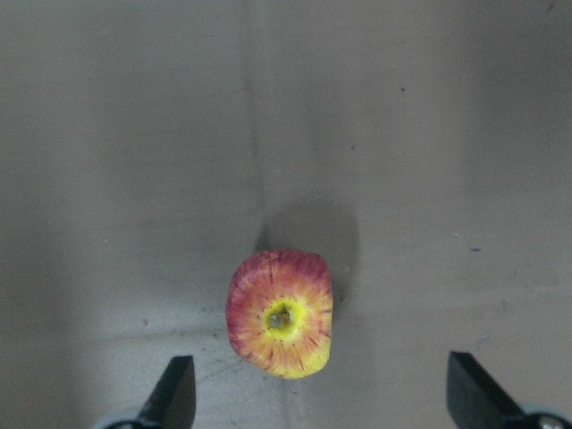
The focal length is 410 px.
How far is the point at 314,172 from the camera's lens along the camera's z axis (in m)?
0.266

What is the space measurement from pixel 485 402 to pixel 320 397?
17.6cm

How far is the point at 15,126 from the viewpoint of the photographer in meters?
0.270

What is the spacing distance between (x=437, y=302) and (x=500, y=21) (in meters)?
0.183

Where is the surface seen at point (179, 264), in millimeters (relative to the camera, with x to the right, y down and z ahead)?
(-74, 35, 273)

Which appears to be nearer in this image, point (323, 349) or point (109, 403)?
point (323, 349)

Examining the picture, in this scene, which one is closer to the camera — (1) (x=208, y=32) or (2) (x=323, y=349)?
(2) (x=323, y=349)

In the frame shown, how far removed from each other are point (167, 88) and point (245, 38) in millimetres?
59

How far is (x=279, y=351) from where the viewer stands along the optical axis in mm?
213

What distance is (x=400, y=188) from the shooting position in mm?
266

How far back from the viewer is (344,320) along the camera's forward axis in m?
0.271

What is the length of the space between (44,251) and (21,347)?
0.068m

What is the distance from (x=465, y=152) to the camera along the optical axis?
0.864 feet

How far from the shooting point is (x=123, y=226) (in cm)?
27.2

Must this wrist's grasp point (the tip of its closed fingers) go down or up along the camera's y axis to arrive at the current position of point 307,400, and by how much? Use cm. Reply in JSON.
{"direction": "down", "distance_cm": 6.6}

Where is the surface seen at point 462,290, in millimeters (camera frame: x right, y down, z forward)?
(111, 51, 268)

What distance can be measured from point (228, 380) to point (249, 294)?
96mm

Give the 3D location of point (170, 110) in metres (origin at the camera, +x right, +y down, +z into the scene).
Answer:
(-0.078, -0.065, 0.267)

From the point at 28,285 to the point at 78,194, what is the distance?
0.071 m

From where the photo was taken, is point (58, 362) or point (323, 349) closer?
point (323, 349)

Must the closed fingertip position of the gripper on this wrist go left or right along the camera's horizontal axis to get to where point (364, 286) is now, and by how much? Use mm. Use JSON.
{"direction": "right", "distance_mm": 37}

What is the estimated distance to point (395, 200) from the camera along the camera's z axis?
0.266 m

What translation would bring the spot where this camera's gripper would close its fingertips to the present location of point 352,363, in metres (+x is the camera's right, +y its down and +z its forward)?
(0.030, 0.040, 0.113)

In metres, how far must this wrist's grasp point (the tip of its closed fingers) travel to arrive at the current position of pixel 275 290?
0.060

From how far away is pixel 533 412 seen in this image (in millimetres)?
271
